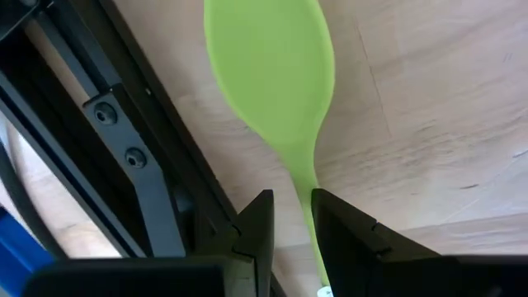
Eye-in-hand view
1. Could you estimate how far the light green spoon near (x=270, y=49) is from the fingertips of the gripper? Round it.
6 centimetres.
